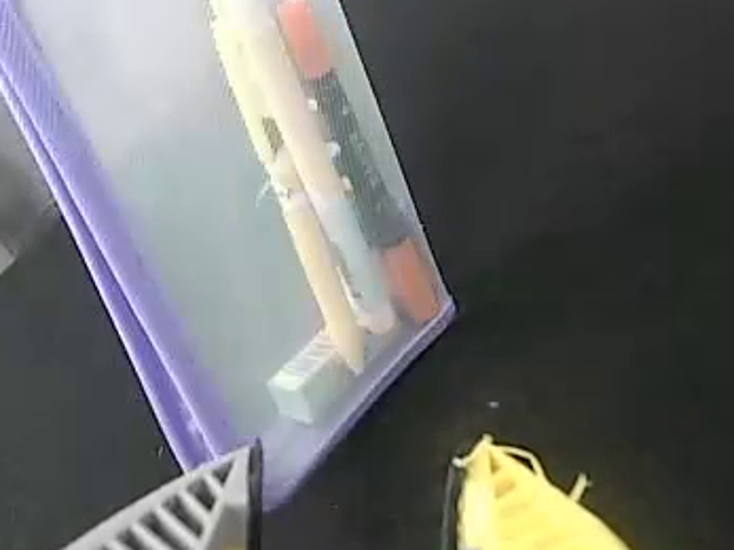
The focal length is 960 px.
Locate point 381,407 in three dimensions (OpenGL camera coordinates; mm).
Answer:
(5, -51, -378)

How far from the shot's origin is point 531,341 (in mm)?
363

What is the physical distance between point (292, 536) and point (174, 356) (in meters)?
0.104

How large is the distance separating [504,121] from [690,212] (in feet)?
0.338

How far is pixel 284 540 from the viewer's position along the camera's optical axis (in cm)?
36.6

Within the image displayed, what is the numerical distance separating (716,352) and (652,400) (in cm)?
2.6

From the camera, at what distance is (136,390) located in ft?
1.494

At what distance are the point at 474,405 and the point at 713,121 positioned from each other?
0.472ft

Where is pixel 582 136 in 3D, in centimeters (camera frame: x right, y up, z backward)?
(9.0, 5.8, -40.6)

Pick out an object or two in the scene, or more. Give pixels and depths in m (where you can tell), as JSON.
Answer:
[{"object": "red marker", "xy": [347, 144]}, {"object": "cream pen", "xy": [286, 187], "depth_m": 0.317}, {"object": "small eraser", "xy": [314, 377]}]

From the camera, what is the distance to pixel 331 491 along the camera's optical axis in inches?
14.48

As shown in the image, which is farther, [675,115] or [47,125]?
[675,115]

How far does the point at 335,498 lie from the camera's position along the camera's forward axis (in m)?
0.366

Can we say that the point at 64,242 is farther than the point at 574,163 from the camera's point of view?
Yes

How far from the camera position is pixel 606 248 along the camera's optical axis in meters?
0.370

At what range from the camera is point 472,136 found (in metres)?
0.438

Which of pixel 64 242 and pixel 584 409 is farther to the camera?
pixel 64 242

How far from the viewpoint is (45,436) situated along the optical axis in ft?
1.535
